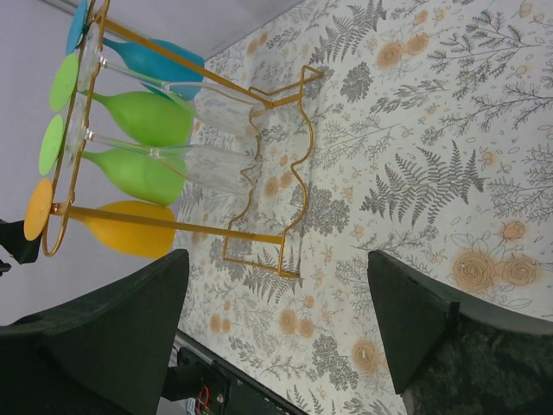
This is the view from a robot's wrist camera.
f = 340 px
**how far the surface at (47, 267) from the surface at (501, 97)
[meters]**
approximately 0.916 m

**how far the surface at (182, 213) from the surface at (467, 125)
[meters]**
approximately 0.696 m

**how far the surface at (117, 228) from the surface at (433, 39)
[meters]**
approximately 0.482 m

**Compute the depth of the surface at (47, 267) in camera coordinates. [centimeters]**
approximately 77.4 cm

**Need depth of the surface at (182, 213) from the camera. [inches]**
approximately 35.0 in

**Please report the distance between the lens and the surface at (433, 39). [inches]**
approximately 17.0 in

